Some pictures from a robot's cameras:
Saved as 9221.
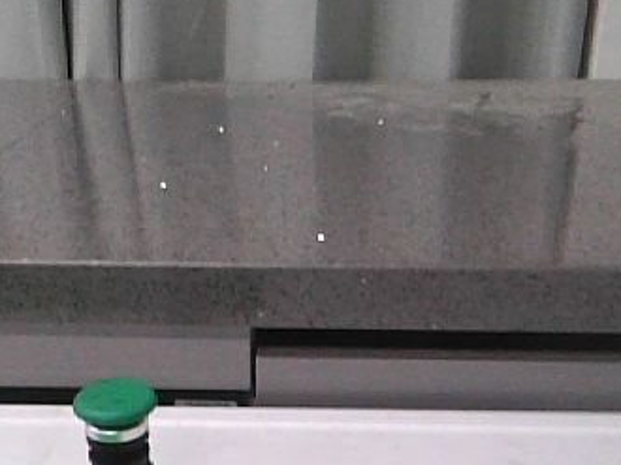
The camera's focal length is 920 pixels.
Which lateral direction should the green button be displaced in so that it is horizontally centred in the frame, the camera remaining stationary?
right
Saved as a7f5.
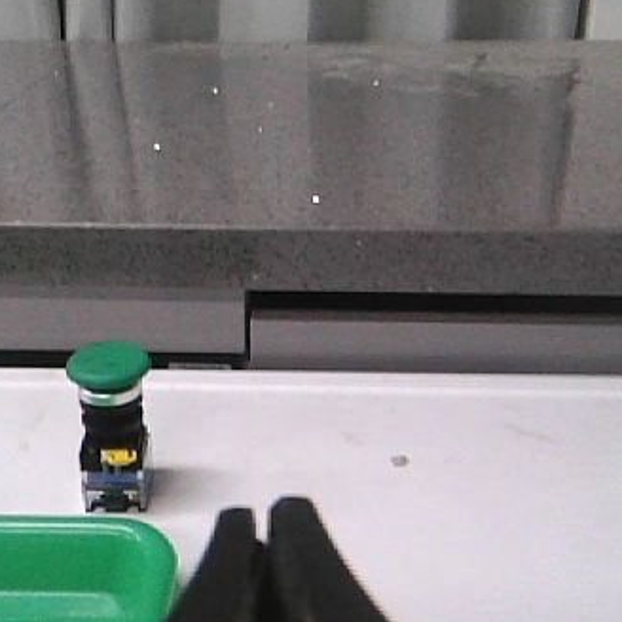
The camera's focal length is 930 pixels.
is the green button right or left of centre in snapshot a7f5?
left
